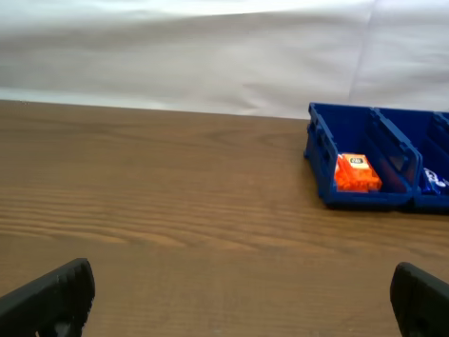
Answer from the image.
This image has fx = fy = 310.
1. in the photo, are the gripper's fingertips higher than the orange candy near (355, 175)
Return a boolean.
false
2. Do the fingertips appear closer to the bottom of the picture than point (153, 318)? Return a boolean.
false
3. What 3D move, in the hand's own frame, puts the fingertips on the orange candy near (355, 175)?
right: 12.9 centimeters, down: 10.5 centimeters and forward: 27.2 centimeters
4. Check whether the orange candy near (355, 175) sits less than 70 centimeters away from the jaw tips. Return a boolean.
true
